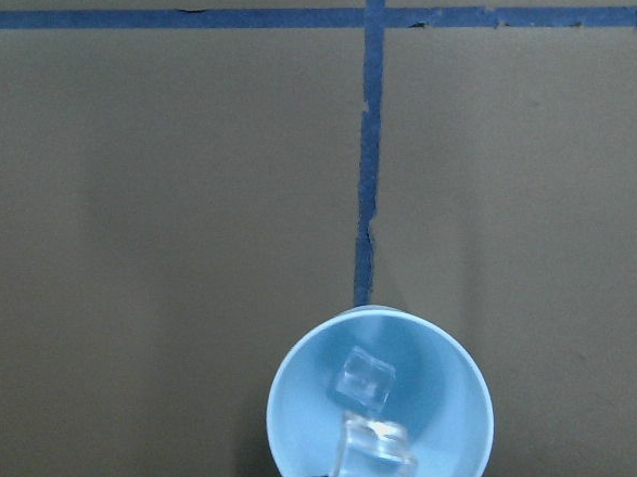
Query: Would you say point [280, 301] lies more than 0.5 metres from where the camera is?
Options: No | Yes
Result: No
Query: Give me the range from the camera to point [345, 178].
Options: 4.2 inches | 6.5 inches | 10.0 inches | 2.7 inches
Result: 10.0 inches
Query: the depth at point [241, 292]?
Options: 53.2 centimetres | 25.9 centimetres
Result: 25.9 centimetres
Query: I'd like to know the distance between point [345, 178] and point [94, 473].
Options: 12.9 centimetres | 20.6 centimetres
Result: 20.6 centimetres
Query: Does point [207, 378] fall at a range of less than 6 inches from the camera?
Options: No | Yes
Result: No
